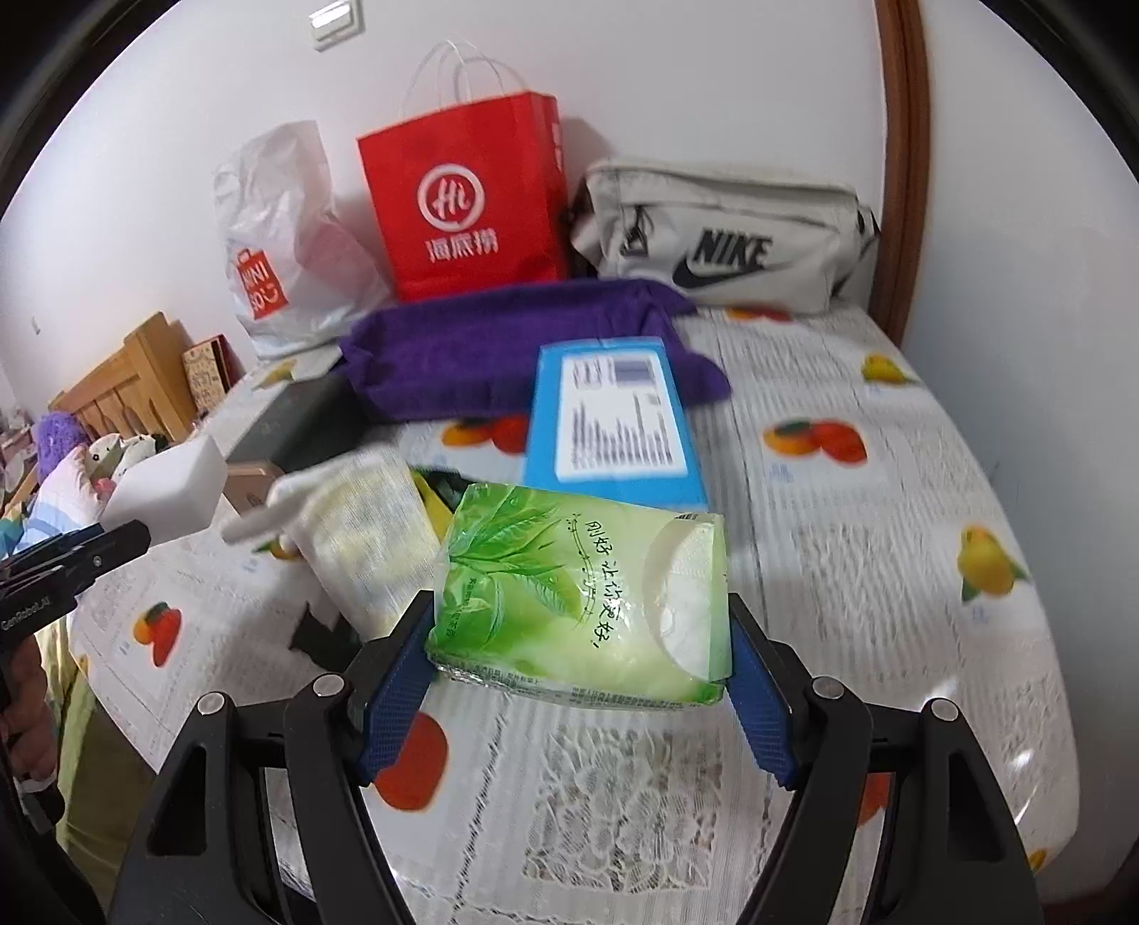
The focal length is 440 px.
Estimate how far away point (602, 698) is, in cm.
9.7
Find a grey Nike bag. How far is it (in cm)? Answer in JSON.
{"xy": [730, 235], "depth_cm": 40.7}
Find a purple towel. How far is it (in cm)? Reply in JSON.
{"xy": [464, 354], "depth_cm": 43.0}
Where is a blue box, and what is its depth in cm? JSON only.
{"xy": [611, 435], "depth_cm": 22.9}
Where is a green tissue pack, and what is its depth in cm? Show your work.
Location: (567, 598)
Edges: (572, 703), (601, 498)
Size in pixels = √((601 - 572)² + (703 - 498)²) = 207 px
Actual size ≈ 5.3 cm
Distance from the camera = focal length × actual size / size in pixels = 440 × 5.3 / 207 = 11.3 cm
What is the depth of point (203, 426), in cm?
43.4
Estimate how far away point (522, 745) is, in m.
0.173
